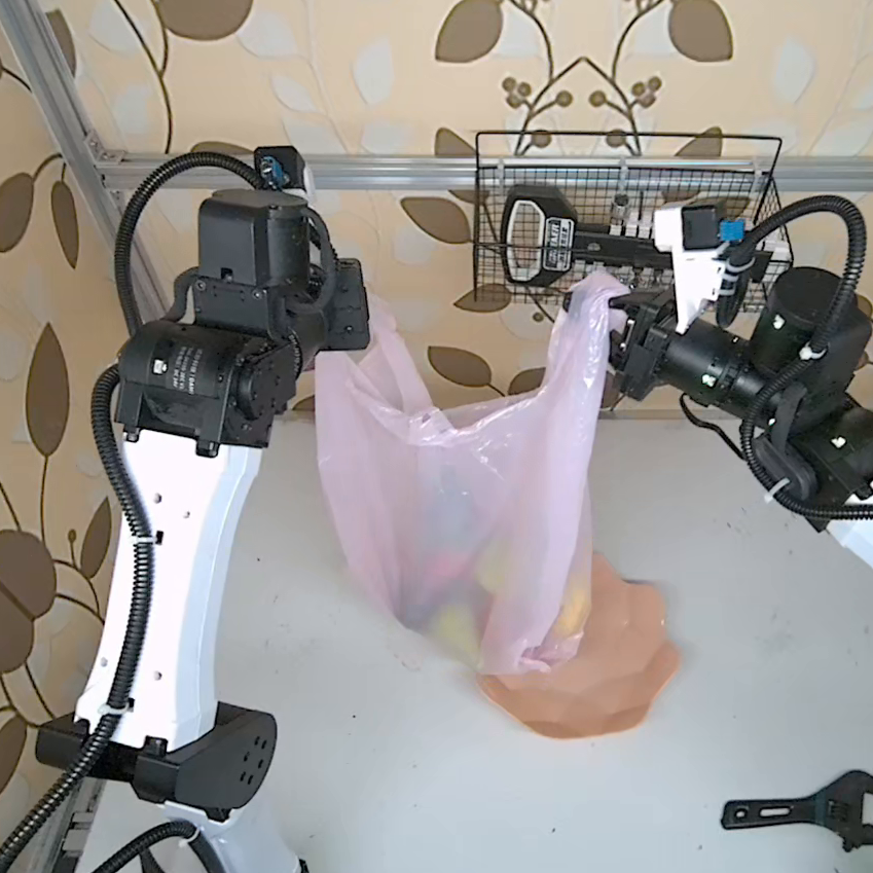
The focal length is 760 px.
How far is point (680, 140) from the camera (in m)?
0.92
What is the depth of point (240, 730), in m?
0.49
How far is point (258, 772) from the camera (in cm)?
51.8
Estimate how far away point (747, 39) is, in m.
0.83
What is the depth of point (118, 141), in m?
0.93
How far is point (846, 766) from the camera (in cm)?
85.5
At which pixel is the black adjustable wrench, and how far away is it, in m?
(840, 802), 0.834 m
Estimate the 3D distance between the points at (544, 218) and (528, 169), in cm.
12.3
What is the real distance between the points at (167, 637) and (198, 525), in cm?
6.5
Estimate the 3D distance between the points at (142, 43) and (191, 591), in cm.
73.0
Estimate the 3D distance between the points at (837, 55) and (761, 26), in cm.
9.9
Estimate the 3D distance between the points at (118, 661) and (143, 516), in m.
0.08
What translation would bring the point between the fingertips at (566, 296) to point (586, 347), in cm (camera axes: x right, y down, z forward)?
1.5, 4.6, -2.2
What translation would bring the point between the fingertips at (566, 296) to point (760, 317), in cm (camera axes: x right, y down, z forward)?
12.8, 4.2, -10.6
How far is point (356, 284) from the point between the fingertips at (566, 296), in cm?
17.3
